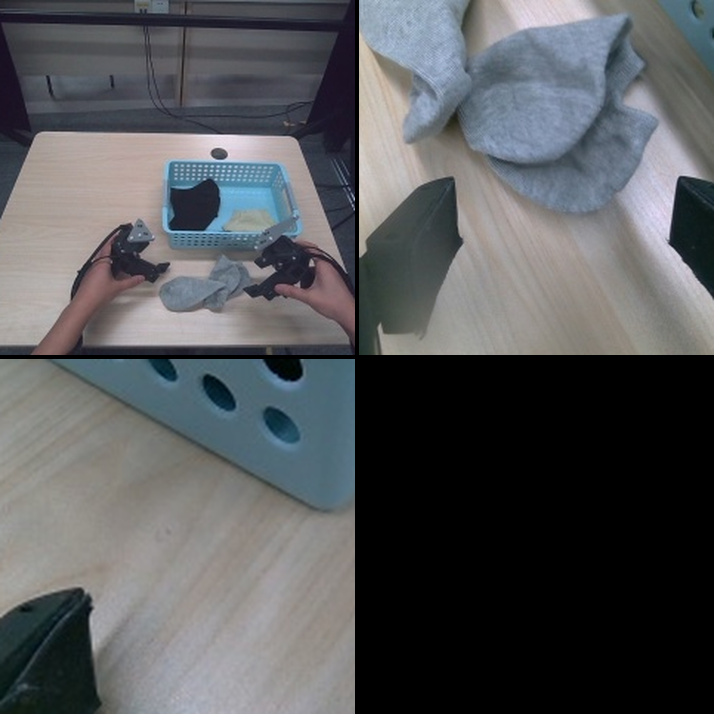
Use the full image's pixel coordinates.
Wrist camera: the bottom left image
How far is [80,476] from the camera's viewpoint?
0.129m

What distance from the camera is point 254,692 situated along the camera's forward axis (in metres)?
0.097

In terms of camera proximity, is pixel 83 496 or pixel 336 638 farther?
pixel 83 496

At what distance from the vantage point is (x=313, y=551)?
0.112 m

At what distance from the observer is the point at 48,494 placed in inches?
5.00

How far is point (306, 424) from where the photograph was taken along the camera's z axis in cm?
10.0

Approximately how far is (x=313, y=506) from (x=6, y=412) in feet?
0.258

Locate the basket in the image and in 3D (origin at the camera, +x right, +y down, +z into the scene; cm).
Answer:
(319, 407), at (2.5, -2.3, 9.5)

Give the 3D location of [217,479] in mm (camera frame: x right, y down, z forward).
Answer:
(9, -13, 124)

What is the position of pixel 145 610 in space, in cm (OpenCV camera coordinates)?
(-0.6, 1.5, 10.9)

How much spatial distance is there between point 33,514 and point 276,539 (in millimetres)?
53

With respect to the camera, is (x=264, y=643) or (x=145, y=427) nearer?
(x=264, y=643)

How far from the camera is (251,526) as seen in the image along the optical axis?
0.117 metres

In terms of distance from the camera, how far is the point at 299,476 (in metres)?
0.112

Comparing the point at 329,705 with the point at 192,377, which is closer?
the point at 329,705

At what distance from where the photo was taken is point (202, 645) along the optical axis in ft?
0.339

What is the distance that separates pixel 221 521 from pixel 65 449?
4.2 cm
